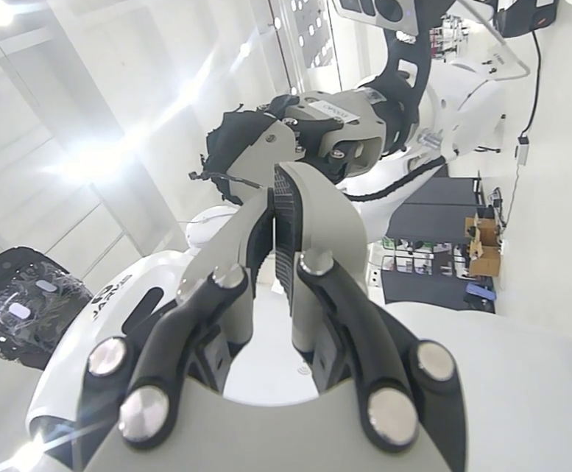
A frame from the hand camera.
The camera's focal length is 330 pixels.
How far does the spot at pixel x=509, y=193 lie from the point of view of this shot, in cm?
About 363.8 cm.

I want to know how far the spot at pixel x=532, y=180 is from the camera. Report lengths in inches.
About 115.4 in.

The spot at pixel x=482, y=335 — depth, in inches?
About 14.1 in.

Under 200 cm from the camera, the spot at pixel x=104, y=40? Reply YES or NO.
NO.

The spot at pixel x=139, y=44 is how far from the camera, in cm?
About 459.1 cm.

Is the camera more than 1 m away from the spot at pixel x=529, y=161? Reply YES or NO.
YES.

